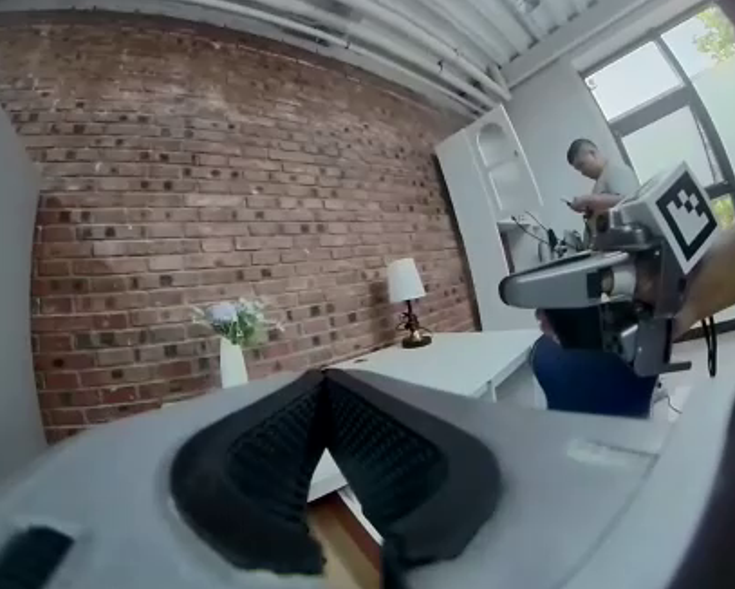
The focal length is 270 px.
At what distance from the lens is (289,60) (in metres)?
1.130

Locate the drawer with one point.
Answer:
(351, 577)

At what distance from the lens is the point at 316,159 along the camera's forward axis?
1.178 m

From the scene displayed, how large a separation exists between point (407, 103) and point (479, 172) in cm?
80.3

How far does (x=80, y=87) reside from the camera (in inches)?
19.04

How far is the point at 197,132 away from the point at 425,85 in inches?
73.89

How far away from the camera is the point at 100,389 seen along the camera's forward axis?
59.1 centimetres

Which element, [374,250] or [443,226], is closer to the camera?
[374,250]

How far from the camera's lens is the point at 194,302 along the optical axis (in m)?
0.804

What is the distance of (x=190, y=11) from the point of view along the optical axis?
2.358ft

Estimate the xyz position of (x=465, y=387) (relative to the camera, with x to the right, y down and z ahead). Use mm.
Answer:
(250, 239, 701)

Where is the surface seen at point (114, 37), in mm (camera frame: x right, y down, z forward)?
(-1086, -1111, 529)

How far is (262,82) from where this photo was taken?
1.016 m

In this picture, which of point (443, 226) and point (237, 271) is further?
point (443, 226)

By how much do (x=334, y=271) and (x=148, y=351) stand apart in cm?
78.3

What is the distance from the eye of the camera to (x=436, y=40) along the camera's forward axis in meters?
1.340

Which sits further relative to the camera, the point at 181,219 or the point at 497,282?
the point at 497,282

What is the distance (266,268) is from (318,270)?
232 mm
